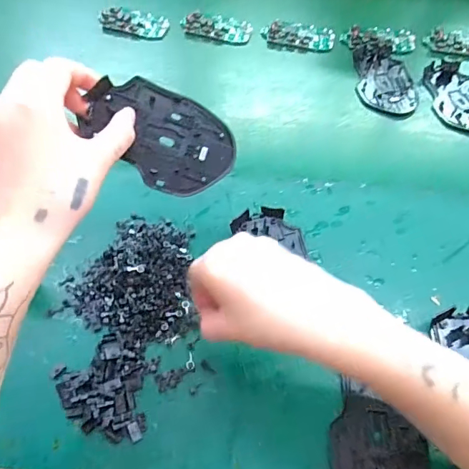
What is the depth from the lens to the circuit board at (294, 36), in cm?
58.7
